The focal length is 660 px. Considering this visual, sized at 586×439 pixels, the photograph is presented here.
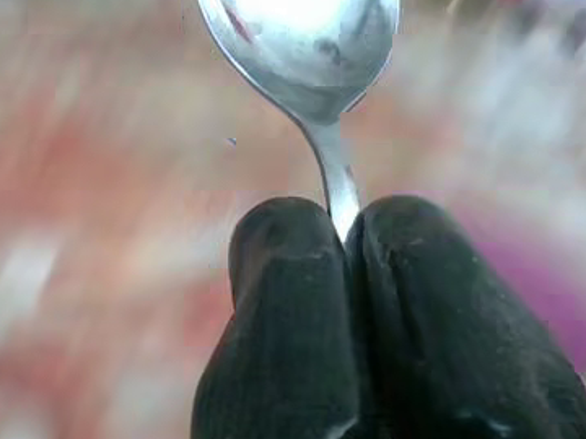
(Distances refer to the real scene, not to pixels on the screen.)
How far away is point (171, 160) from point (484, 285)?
1.096 ft

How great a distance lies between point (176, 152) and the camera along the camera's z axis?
1.308 ft

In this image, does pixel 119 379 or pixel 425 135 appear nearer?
pixel 119 379

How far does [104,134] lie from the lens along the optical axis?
40.6cm

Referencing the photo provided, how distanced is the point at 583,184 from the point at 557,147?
0.06 m

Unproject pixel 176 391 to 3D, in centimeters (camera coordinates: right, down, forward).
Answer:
(-4.3, 6.3, 23.5)

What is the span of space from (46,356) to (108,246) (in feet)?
0.25

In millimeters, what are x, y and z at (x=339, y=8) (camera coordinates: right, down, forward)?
(8, -37, 119)

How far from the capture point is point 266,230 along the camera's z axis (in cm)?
8.6

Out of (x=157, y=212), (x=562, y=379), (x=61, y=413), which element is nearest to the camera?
(x=562, y=379)

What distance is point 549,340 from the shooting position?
69 mm

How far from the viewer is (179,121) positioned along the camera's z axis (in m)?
0.44

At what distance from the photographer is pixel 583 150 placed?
0.50 meters

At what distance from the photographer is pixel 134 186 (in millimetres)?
357

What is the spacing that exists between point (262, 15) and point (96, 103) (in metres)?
0.36

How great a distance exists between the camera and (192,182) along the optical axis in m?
0.37

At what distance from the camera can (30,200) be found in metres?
0.33

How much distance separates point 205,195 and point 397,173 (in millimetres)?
129

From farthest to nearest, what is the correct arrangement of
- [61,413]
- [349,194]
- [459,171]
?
[459,171]
[61,413]
[349,194]

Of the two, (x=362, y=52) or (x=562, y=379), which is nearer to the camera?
(x=562, y=379)

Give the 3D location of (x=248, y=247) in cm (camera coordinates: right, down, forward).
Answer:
(-0.6, 0.4, 8.6)

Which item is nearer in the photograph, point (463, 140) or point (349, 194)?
point (349, 194)
